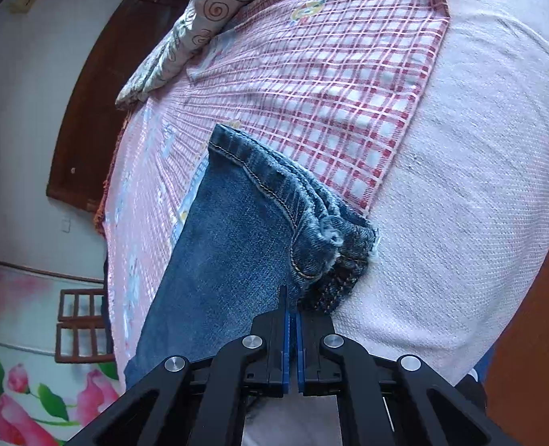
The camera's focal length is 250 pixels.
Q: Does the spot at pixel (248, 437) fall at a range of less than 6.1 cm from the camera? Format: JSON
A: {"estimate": false}
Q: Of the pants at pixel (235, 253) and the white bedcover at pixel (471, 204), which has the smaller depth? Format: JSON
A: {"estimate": "white bedcover"}
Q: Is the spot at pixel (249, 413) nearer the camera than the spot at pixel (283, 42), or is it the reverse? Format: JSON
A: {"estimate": "spot at pixel (249, 413)"}
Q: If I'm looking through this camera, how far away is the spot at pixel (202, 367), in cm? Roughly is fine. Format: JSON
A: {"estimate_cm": 7}
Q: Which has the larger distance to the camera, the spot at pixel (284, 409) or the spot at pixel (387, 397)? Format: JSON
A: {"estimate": "spot at pixel (284, 409)"}
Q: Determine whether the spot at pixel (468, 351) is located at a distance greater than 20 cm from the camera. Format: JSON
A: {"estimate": false}
